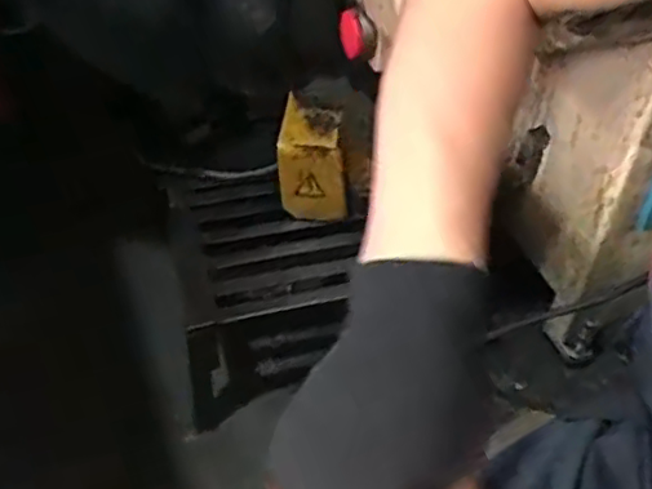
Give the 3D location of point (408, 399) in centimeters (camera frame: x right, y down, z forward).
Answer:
(3.2, 6.0, 28.7)

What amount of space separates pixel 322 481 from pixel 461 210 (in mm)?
128

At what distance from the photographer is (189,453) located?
1.264 m

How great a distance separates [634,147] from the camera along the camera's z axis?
1.064 metres

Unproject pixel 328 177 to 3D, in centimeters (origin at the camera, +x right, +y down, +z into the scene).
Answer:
(0.5, -10.8, 120.9)

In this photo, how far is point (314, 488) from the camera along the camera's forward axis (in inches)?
11.08

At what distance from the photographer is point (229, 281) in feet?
3.816

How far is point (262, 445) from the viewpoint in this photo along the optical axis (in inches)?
51.58

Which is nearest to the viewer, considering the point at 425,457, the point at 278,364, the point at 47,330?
the point at 425,457

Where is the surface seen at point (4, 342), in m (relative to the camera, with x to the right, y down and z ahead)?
(-0.473, 0.145, 1.116)

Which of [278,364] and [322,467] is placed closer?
[322,467]

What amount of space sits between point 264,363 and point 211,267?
0.194 metres

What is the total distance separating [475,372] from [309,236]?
955mm

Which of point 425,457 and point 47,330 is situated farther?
point 47,330

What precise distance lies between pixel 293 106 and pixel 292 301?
0.339 m

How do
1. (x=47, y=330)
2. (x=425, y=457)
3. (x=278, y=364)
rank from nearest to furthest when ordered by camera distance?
(x=425, y=457), (x=47, y=330), (x=278, y=364)

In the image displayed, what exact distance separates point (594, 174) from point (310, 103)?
1.575ft

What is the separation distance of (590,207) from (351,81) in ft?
1.483

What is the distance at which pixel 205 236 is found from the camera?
122.5 centimetres

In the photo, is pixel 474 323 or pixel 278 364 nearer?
pixel 474 323

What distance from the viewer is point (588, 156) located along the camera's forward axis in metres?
1.156

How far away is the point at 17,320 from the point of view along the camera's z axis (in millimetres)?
1112

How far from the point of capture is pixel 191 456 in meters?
1.267
